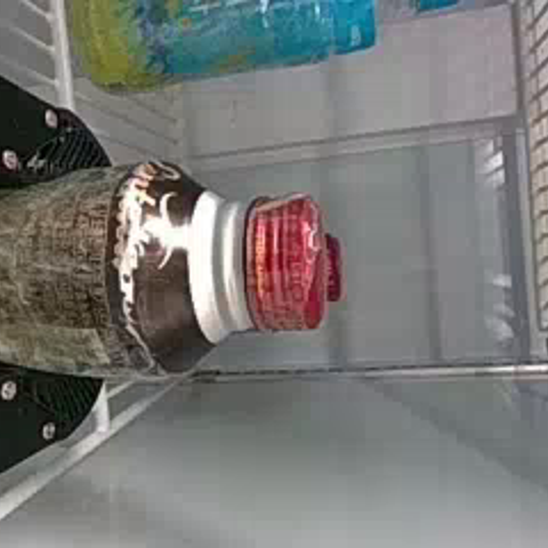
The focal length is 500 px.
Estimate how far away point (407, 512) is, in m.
0.183
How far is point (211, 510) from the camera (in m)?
0.198
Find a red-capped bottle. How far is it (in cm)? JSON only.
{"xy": [92, 272], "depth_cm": 10.9}
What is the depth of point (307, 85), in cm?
40.4
